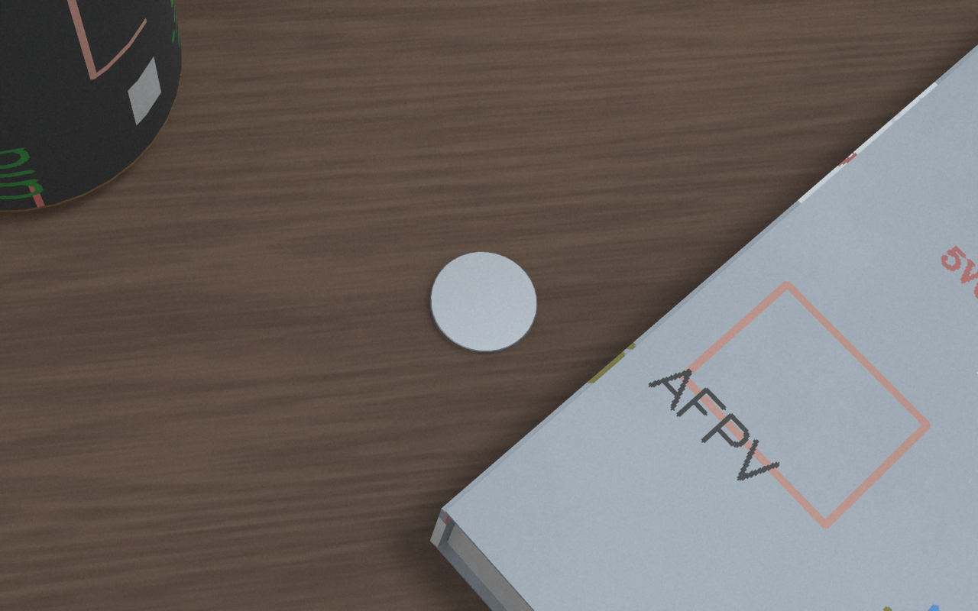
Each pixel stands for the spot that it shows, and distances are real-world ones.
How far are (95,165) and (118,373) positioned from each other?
4.0 centimetres

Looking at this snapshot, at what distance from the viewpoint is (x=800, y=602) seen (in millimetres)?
245

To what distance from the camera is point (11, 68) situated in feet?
0.757

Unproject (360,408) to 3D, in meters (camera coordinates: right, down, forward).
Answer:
(-0.025, 0.020, 0.278)

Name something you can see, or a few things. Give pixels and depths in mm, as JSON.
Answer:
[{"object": "coin", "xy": [483, 302], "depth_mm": 286}]

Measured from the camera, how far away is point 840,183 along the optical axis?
0.275 metres

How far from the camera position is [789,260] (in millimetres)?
268

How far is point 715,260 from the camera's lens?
0.298 meters

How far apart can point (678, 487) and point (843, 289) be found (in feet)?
0.167

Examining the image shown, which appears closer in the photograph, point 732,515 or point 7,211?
point 732,515

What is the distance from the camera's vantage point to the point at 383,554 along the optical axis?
268 mm

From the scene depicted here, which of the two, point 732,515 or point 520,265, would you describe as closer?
point 732,515

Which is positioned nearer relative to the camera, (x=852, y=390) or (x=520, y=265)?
(x=852, y=390)

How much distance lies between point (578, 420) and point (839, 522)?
0.160ft

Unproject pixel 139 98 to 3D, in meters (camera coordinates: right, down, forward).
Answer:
(-0.065, -0.039, 0.267)

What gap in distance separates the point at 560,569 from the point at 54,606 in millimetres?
92

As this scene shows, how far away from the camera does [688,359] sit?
0.258 meters

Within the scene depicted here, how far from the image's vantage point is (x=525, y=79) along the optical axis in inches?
12.12
